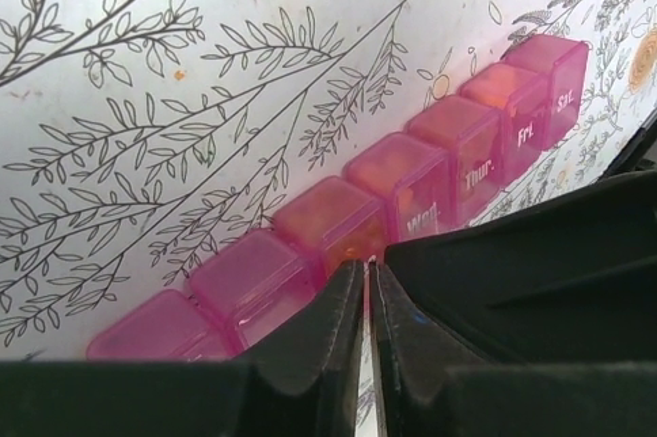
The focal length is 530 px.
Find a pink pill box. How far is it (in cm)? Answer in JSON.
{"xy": [557, 57], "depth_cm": 20.0}
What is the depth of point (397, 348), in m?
0.085
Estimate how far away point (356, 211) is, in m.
0.150
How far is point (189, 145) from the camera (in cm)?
12.4
